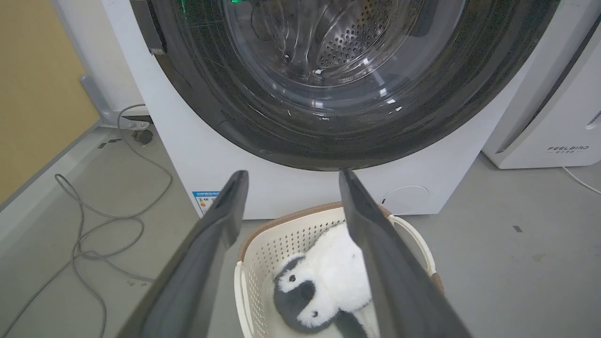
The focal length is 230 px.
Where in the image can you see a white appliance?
[553, 121]

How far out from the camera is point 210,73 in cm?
31.0

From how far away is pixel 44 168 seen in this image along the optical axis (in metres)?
0.681

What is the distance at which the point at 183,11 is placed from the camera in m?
0.265

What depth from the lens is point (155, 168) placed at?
77.6 centimetres

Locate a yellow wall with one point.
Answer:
(38, 93)

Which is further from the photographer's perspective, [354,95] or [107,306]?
[107,306]

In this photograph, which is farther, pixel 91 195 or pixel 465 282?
pixel 91 195

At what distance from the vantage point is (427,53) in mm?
333

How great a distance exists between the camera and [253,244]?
410 mm

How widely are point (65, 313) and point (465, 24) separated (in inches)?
34.29

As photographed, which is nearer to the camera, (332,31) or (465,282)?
(332,31)

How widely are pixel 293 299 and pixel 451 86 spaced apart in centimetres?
41.2

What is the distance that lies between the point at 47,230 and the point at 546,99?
1408mm

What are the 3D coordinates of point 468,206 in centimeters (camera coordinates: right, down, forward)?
(48.2, 12.3, 63.0)

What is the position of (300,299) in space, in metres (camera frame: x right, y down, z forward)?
(0.005, 0.227, 0.380)

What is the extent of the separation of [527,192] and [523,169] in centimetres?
11.0

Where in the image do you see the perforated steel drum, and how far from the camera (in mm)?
[347,42], 350 mm

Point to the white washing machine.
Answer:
(187, 155)

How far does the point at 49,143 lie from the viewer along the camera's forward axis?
690mm

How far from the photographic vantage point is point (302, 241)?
0.474 m
